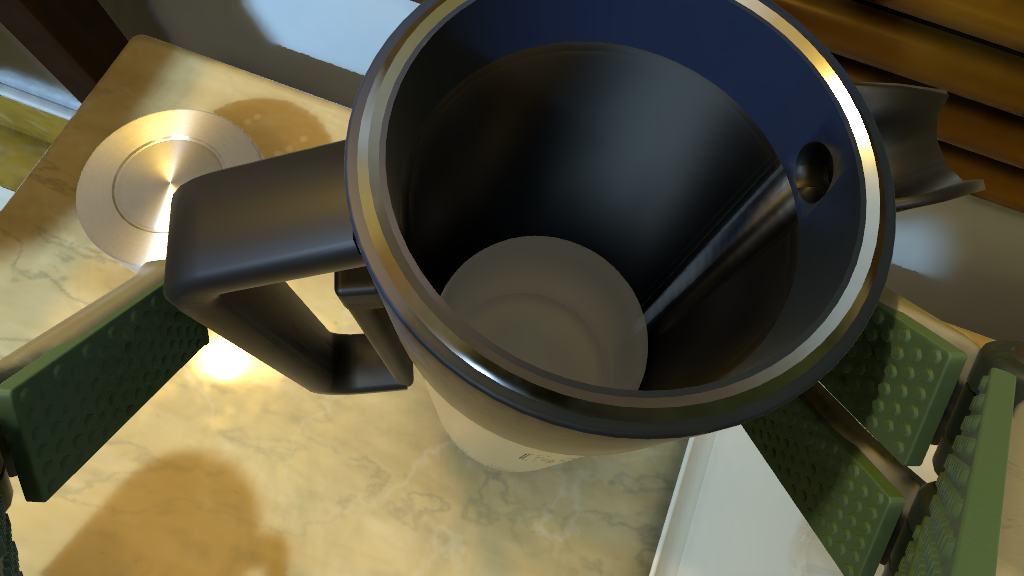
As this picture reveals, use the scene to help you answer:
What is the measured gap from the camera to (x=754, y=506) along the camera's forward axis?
33.2 cm

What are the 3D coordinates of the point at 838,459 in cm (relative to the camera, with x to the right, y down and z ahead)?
(7.6, 4.0, 13.5)

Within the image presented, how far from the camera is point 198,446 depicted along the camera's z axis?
12.82 inches

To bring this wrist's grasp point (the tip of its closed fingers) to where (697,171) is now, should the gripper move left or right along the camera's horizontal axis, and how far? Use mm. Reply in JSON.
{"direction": "right", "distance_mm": 61}

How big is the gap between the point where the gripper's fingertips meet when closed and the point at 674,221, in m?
0.069

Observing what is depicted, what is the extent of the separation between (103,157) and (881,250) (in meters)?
0.382

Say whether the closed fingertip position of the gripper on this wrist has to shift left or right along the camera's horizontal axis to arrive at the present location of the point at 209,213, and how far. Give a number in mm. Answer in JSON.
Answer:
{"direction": "left", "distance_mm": 52}

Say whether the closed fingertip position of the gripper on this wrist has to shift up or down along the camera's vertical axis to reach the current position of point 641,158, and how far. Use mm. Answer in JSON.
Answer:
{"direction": "up", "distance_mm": 48}

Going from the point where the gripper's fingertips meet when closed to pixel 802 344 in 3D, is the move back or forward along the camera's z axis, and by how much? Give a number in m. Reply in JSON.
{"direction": "back", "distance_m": 0.078}

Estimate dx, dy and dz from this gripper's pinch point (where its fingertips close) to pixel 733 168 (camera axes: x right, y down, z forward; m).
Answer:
(0.066, -0.040, -0.024)

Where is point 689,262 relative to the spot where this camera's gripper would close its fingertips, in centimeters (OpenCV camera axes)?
(6.6, -1.7, 1.5)

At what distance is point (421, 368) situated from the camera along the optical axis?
12.7 centimetres

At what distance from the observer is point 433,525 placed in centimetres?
32.1

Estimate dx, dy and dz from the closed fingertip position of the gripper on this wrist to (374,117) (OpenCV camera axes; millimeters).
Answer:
(-17, -39, -71)

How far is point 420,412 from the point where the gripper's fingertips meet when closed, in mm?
182

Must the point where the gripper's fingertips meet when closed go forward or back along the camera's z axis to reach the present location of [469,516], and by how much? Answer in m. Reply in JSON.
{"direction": "forward", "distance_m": 0.148}

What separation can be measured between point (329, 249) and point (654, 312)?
151 mm

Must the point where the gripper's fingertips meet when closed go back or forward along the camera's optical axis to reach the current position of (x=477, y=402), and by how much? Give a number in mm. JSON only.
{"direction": "back", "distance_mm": 70}

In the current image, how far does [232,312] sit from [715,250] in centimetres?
13.1

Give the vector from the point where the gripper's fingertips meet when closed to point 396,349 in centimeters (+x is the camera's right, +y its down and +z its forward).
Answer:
(-3.0, 1.2, 1.7)
